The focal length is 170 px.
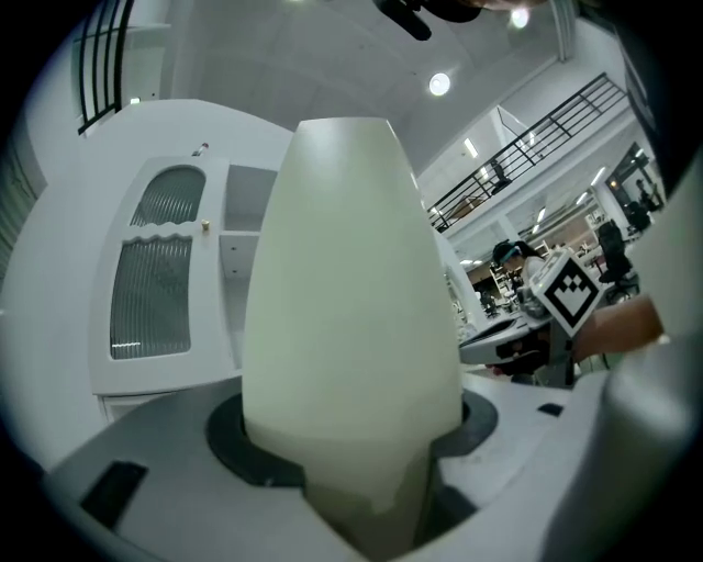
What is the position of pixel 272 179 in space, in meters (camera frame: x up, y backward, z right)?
(0.395, -0.553, -0.321)

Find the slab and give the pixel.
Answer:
(352, 295)

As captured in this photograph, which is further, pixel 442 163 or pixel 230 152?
pixel 442 163

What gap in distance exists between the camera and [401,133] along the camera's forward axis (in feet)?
10.90

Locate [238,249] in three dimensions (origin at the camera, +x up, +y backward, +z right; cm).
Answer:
(8.3, -39.8, -31.9)

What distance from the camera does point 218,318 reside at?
10.09 inches

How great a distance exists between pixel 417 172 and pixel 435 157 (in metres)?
0.64

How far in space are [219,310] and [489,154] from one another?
612.9cm

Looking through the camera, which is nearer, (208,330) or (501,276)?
(208,330)

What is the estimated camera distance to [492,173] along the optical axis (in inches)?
122.15

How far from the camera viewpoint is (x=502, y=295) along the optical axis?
4.45 m

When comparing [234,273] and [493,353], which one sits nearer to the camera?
[493,353]

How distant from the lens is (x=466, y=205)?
3613mm

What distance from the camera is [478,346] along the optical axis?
17.3 centimetres

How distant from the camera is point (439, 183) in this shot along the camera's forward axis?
4154 mm

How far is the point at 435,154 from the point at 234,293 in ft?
16.96

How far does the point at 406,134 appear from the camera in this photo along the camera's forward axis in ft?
11.01

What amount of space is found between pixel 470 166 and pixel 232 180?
5564 millimetres
